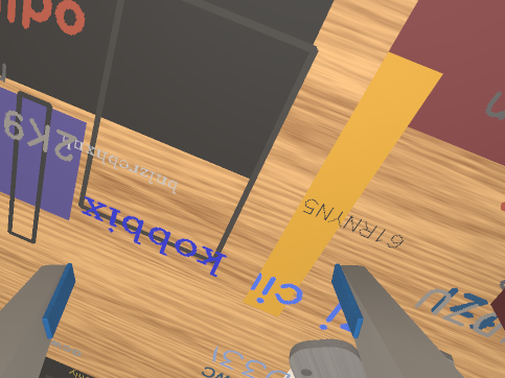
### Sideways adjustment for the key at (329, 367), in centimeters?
It's 4.5 cm right.

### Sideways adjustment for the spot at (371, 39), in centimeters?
It's 4.0 cm right.

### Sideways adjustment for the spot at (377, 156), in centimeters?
It's 4.7 cm right.

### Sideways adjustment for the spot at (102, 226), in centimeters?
It's 3.6 cm left.

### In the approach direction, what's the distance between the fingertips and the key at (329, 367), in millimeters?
Around 7 mm to go.

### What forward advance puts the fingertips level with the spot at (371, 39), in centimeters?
About 1.2 cm along the axis.

